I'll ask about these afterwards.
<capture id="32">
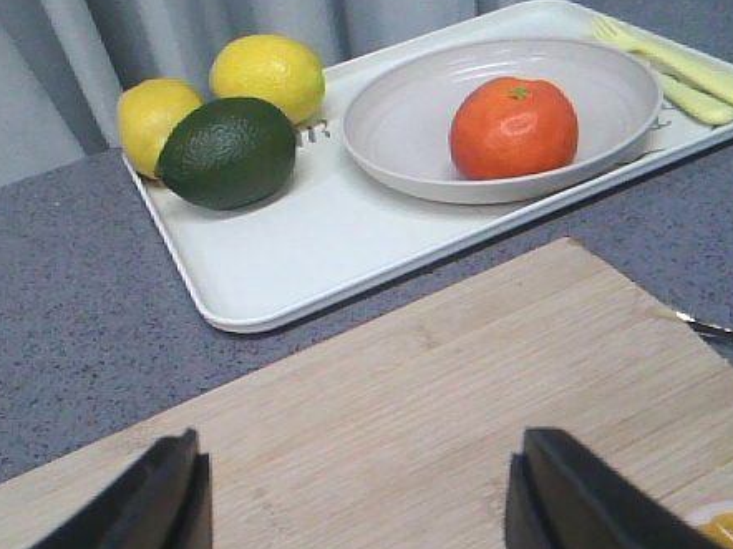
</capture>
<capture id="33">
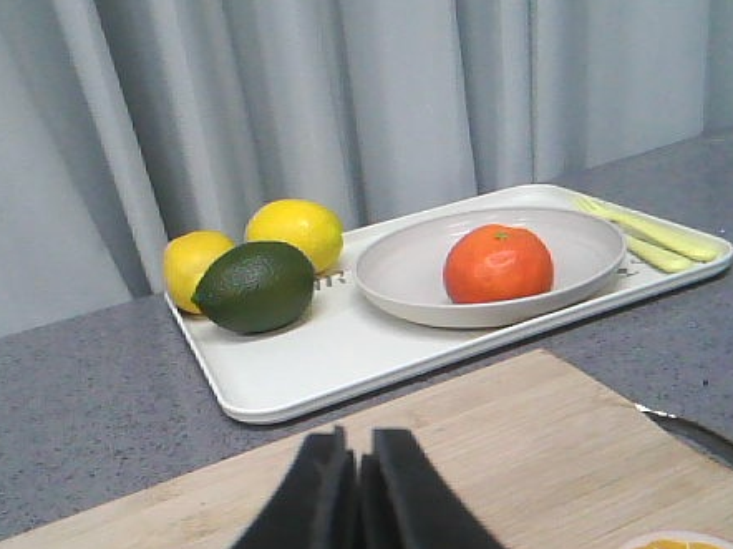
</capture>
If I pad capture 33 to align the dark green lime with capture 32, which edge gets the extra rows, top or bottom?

Bottom.

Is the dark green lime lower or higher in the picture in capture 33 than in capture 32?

Lower.

